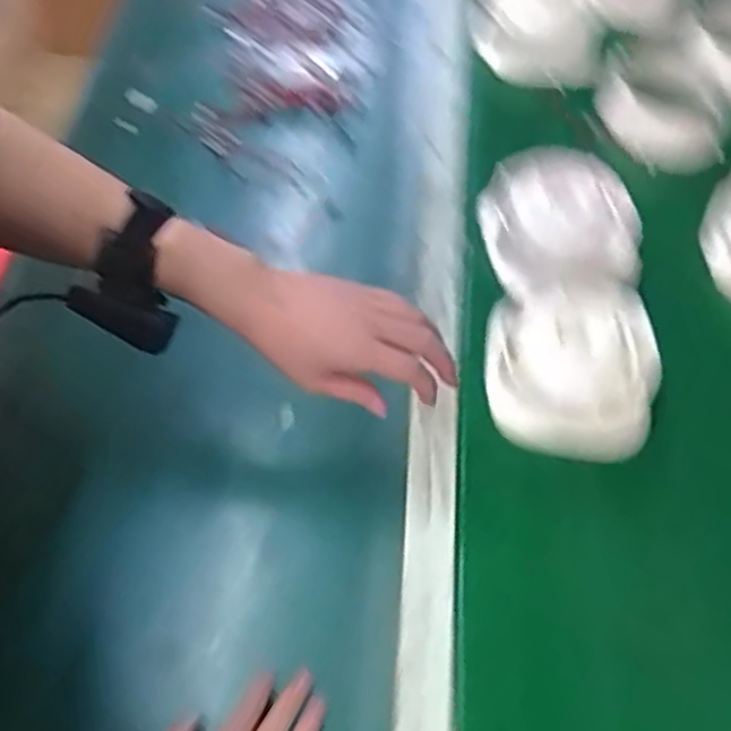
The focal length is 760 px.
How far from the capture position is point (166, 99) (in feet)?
2.789

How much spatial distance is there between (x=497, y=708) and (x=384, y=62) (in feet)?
2.258

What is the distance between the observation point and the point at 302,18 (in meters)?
0.922

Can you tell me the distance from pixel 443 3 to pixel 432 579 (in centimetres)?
70.9

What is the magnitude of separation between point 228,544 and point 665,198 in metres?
0.588

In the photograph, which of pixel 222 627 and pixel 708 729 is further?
pixel 222 627

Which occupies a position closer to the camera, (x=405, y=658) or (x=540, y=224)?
(x=405, y=658)

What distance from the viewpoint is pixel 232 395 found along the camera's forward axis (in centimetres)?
63.8

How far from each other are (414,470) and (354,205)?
0.308m

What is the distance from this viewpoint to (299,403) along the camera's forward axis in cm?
63.3

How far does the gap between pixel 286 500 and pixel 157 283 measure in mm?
225

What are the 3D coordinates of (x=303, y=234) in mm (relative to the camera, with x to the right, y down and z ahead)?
(-63, -133, 772)

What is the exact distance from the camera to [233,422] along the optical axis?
2.089 ft

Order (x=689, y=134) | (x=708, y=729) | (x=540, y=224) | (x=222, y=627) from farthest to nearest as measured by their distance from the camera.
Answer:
(x=689, y=134)
(x=540, y=224)
(x=222, y=627)
(x=708, y=729)

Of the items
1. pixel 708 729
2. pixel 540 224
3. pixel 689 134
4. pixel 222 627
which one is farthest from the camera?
pixel 689 134

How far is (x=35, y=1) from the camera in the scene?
177.0cm

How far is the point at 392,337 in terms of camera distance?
49.6cm

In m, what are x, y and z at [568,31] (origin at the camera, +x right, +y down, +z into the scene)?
(0.235, -0.387, 0.878)

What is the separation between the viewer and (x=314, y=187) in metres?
0.784

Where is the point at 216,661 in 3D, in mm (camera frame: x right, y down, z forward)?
(-112, 224, 573)

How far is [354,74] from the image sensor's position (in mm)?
873

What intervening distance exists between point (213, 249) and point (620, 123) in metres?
0.536

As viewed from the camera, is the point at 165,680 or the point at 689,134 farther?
the point at 689,134
